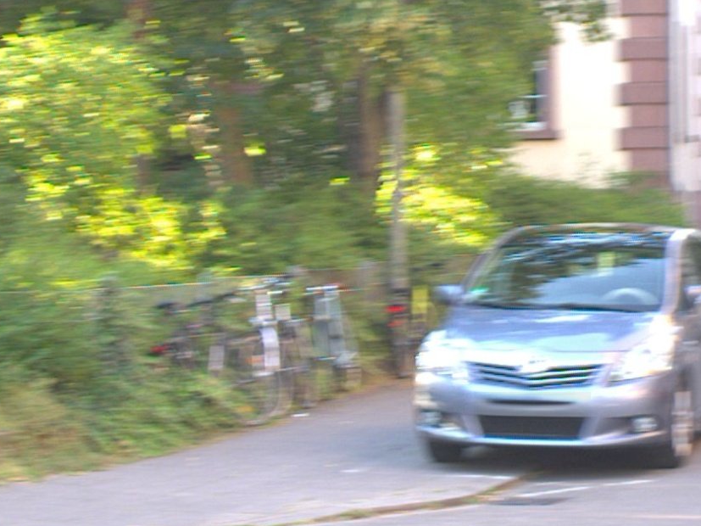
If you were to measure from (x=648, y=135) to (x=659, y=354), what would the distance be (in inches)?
1316

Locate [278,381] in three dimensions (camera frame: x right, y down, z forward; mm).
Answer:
(-574, 937, 23305)

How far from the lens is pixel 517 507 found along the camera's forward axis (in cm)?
1805

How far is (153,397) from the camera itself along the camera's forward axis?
20032mm

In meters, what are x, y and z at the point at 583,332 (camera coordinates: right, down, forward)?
(1.55, 0.46, 19.32)

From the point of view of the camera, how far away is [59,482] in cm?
1814

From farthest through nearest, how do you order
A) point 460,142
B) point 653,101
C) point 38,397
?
point 653,101 → point 460,142 → point 38,397

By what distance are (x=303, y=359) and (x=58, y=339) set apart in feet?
13.1

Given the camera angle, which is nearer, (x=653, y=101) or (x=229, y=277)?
(x=229, y=277)

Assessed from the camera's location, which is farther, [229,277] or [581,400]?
[229,277]

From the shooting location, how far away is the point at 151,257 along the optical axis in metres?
24.9

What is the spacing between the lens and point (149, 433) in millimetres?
20112

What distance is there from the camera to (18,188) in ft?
76.4

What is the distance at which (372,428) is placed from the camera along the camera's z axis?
76.1 ft

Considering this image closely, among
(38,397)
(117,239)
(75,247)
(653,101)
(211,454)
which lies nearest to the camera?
(38,397)

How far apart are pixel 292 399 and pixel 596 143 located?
1214 inches

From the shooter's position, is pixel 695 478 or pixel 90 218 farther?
pixel 90 218

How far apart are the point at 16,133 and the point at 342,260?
370cm

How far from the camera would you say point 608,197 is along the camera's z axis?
4576 centimetres

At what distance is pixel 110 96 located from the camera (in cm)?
2361

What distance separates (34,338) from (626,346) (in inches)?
154

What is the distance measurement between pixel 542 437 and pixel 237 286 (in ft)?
15.0

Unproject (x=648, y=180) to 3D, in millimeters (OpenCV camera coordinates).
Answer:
(4880, -1351, 47493)
